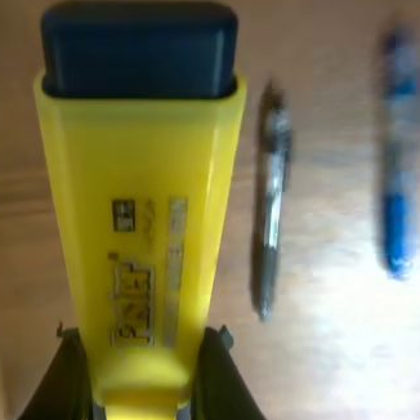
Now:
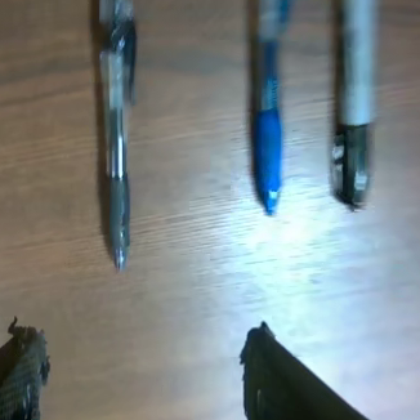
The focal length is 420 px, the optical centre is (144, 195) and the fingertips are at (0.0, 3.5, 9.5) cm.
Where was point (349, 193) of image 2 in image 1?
out of view
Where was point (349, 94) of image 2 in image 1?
out of view
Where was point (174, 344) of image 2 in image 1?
[302, 389]
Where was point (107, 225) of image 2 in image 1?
[257, 284]
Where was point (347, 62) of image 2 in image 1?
out of view
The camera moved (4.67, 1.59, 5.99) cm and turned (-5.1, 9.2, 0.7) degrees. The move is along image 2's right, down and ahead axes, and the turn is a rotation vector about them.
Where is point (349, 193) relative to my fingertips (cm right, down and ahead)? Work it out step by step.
Same point in image 1: out of view, so can't triangulate
Depth by eye ≈ 21.8 cm
Right of the camera ≈ 10.8 cm
Down from the camera ≈ -0.1 cm
From the fingertips = (right, down, depth) − fingertips = (10.8, -0.1, 21.8) − (0.0, 3.5, 9.5) = (10.8, -3.6, 12.3) cm
If I closed now, would that point be between the fingertips? no
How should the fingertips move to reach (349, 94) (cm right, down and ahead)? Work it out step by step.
Same point in image 1: out of view, so can't triangulate
Depth by eye ≈ 19.2 cm
Right of the camera ≈ 9.5 cm
Down from the camera ≈ -4.7 cm
From the fingertips = (right, down, depth) − fingertips = (9.5, -4.7, 19.2) − (0.0, 3.5, 9.5) = (9.5, -8.2, 9.7) cm
If I closed now, would that point be between the fingertips? no
